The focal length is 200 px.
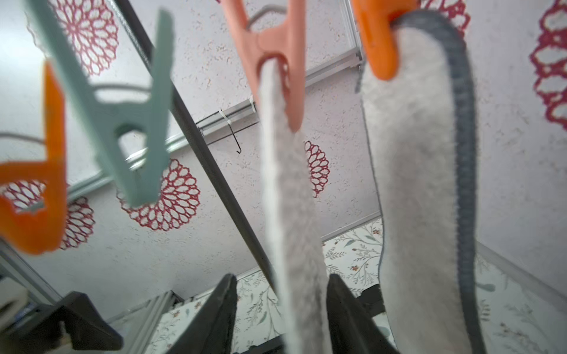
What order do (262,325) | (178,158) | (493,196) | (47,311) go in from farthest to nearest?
(178,158), (262,325), (493,196), (47,311)

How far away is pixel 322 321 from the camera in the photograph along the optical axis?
0.081 m

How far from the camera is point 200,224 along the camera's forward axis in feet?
1.846

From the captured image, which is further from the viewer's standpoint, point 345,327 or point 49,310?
point 49,310

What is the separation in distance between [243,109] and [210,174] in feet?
0.846

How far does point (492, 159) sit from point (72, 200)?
2.875 feet

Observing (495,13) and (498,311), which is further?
(498,311)

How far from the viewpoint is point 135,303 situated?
0.618 meters

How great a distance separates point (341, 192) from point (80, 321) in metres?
0.543

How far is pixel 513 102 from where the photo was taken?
0.249 m

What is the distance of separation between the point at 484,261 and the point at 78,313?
579mm

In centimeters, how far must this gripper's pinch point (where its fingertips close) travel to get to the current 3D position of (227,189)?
16.8

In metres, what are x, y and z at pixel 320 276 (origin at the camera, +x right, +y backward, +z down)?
(0.018, -0.089, 0.043)

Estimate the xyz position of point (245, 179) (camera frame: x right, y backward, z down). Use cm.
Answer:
(-9.7, -53.6, 1.5)

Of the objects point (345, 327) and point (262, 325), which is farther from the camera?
point (262, 325)

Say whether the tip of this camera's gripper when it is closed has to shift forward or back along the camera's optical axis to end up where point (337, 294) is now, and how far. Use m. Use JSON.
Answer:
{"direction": "back", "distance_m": 0.021}

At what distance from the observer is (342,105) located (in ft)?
1.647

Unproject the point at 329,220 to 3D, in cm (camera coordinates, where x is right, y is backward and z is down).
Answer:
(14.6, -59.6, 13.2)

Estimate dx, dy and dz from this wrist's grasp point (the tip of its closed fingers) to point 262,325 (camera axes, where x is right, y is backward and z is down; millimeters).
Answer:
(-38, -294, 228)

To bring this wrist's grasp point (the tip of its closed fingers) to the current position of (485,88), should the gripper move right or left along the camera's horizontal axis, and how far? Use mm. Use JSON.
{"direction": "right", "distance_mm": 277}

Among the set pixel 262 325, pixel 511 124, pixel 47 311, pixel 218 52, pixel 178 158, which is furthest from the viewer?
pixel 178 158

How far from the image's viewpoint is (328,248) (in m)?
0.493

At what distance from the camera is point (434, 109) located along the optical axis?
0.066 metres

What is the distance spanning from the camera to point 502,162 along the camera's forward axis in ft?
0.963

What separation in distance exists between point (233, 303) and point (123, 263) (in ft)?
2.284

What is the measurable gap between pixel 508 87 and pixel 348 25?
31.9 cm

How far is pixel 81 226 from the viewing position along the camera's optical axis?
0.531m
